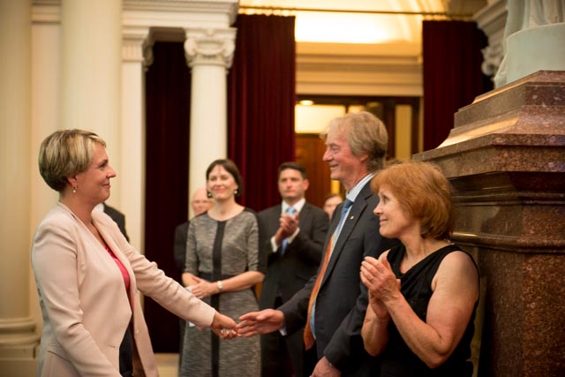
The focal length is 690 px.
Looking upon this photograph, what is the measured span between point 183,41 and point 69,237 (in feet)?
19.1

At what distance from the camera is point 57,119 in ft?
22.1

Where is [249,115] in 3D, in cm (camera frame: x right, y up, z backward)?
(-38, 85, -793)

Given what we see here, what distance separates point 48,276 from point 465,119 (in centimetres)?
163

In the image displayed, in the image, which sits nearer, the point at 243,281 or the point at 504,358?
the point at 504,358

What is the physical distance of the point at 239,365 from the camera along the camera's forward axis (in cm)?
422

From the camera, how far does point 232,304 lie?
434cm

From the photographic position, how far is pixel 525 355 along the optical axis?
193 cm

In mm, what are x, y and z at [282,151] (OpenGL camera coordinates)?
(-5, 427, -7922)

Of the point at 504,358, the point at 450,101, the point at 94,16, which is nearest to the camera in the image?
the point at 504,358

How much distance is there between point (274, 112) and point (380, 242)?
5.53m

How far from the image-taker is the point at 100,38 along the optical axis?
632 centimetres

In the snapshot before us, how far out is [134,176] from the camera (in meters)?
6.89

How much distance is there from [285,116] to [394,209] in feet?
19.0

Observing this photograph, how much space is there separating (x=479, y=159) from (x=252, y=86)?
19.7ft

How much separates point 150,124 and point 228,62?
144 cm

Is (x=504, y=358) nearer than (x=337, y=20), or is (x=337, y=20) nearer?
(x=504, y=358)

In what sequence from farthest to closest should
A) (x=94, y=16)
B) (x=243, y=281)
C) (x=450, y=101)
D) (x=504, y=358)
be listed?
(x=450, y=101)
(x=94, y=16)
(x=243, y=281)
(x=504, y=358)

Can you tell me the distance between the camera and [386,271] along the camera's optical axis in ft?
6.73

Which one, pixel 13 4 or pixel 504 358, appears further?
pixel 13 4

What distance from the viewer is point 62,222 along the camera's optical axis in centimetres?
245

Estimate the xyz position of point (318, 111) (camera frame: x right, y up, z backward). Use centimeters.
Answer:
(53, 113, -1009)

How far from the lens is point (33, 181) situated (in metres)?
6.63
